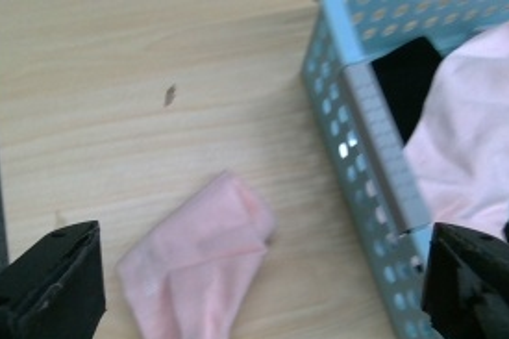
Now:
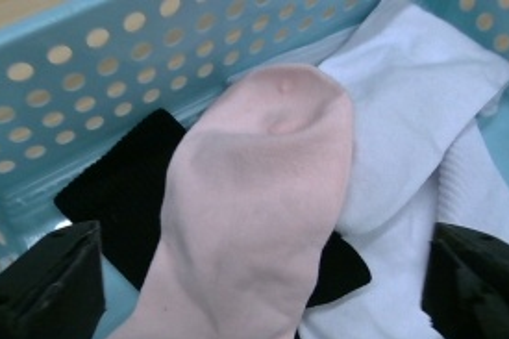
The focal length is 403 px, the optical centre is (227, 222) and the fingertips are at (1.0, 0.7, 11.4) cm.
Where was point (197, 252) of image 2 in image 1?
[460, 127]
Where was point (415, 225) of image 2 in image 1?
out of view
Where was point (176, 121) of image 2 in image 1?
[434, 49]
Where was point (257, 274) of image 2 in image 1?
[504, 148]
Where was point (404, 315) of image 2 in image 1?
out of view
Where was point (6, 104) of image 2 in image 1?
out of view
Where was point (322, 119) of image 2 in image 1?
out of view
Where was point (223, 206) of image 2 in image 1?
[480, 102]
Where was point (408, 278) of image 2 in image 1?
out of view
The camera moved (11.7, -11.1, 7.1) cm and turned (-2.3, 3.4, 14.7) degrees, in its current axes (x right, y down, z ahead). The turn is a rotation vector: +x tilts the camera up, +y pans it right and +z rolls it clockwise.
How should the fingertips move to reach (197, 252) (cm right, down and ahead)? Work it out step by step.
Same point in image 1: (460, 127)
Lens distortion: small
Corrected for the turn = (460, 127) rotated by (2.3, -3.4, -14.7) degrees = (399, 61)
Shift in x = 399 - 197 = 202 px
Pixels from centre = 399 - 227 = 172 px
Depth = (focal length * move right - pixels from centre * move ahead) / shift = (403 * 11.7 - 172 * 7.1) / 202 = (4715.1 - 1221.2) / 202 = 3493.9 / 202 = 17.3 cm
Right of the camera = (x - centre x) * depth / focal length = (197 - 227) * 17.3 / 403 = -1.3 cm
Down from the camera = (y - centre y) * depth / focal length = (252 - 222) * 17.3 / 403 = 1.3 cm
From the fingertips = (right, down, depth) - fingertips = (-1.3, 1.3, 17.3) - (1.0, 0.7, 11.4) = (-2.3, 0.6, 5.9) cm
Between the fingers? no
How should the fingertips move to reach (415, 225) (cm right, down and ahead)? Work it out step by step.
Same point in image 1: out of view, so can't triangulate
Depth: about 19.8 cm
Right of the camera = (x - centre x) * depth / focal length = (415 - 227) * 19.8 / 403 = 9.2 cm
Down from the camera = (y - centre y) * depth / focal length = (225 - 222) * 19.8 / 403 = 0.1 cm
From the fingertips = (right, down, depth) - fingertips = (9.2, 0.1, 19.8) - (1.0, 0.7, 11.4) = (8.2, -0.6, 8.4) cm
Between the fingers? no
